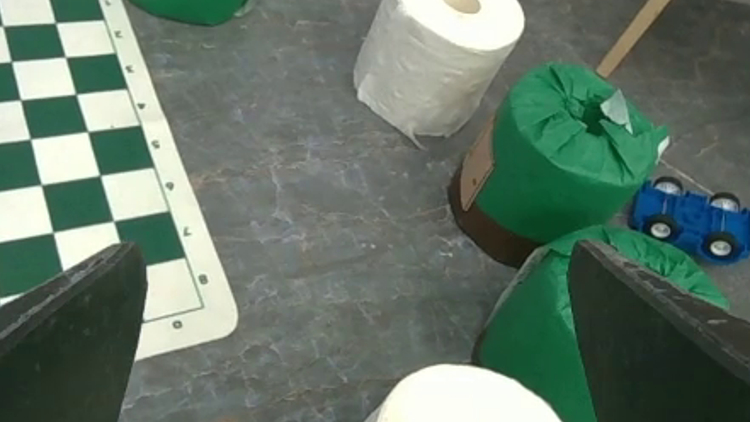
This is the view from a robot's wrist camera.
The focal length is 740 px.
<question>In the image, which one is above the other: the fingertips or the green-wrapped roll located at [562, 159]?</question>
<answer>the green-wrapped roll located at [562, 159]</answer>
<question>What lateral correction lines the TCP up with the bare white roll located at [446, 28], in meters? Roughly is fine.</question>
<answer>right: 0.06</answer>
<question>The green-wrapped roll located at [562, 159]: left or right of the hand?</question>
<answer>right</answer>
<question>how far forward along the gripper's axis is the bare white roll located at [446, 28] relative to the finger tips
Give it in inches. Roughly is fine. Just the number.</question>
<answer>14</answer>
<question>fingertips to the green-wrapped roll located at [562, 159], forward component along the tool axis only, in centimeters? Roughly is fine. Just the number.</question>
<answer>23</answer>
